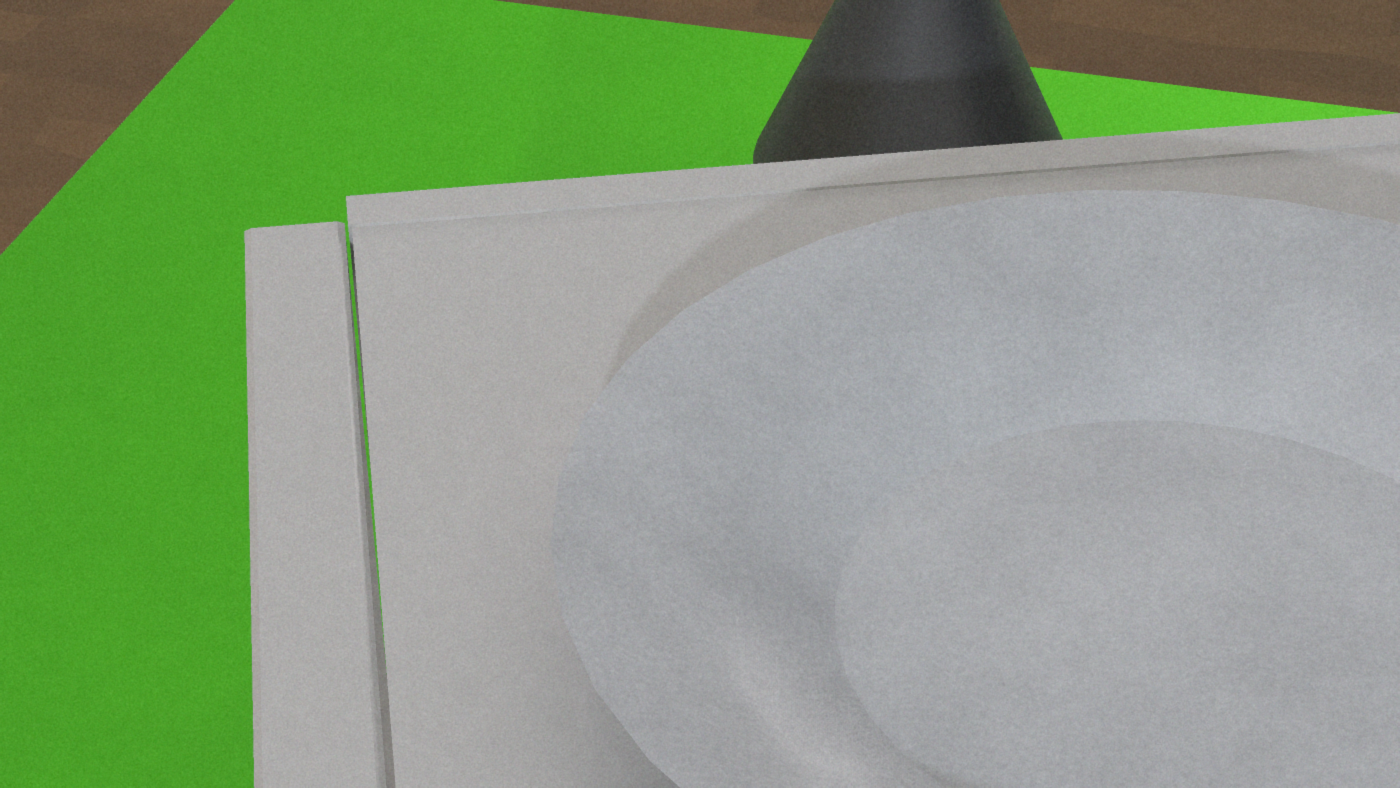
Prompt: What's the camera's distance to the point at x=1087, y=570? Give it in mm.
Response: around 321 mm

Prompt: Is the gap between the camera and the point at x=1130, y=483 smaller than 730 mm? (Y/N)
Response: Y

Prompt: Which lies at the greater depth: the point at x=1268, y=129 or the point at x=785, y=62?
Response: the point at x=785, y=62

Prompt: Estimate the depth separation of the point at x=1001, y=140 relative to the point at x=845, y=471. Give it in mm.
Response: around 164 mm

